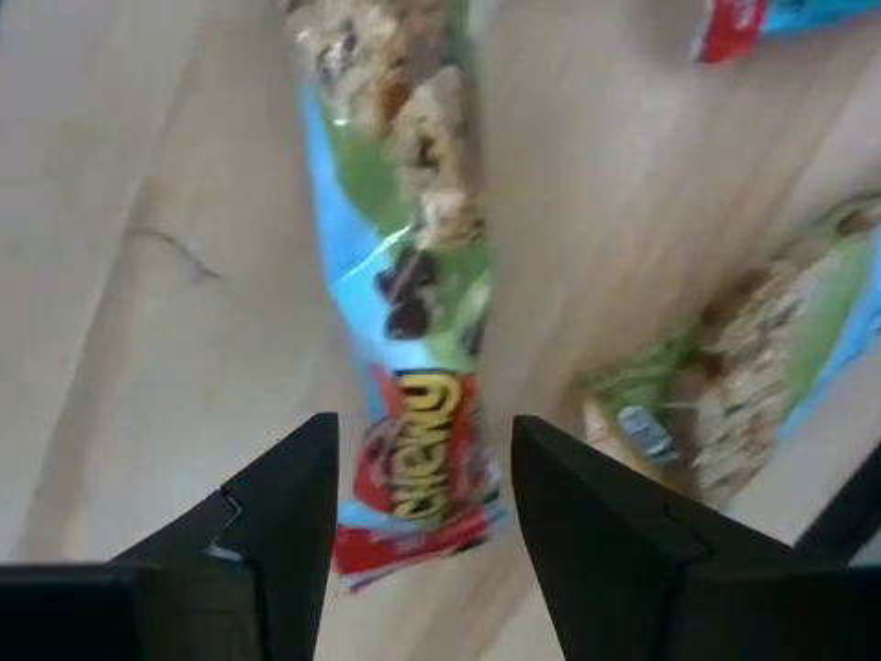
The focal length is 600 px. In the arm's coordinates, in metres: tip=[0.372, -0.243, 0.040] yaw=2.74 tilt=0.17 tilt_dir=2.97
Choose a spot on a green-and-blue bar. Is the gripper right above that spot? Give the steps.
Green-and-blue bar: at (410, 276)
Going straight down, the gripper lands at: (427, 439)
Offset right in the picture ≈ -0.004 m
Offset up in the picture ≈ 0.031 m
Picture right, in the arm's axes = (cos(yaw), sin(yaw)) = (cos(2.74), sin(2.74)) = (-0.920, 0.391)
Picture up, in the arm's axes = (-sin(yaw), cos(yaw)) = (-0.391, -0.920)
Move = offset right × picture right + offset up × picture up = -0.004 × (-0.920, 0.391) + 0.031 × (-0.391, -0.920) = (-0.008, -0.030) m
Target = tip + move = (0.372, -0.243) + (-0.008, -0.030) = (0.364, -0.273) m
Length of the move = √((-0.008)² + (-0.030)²) = 0.031 m
Lined up (within 0.02 m)? 0.031 ≥ 0.02, so no
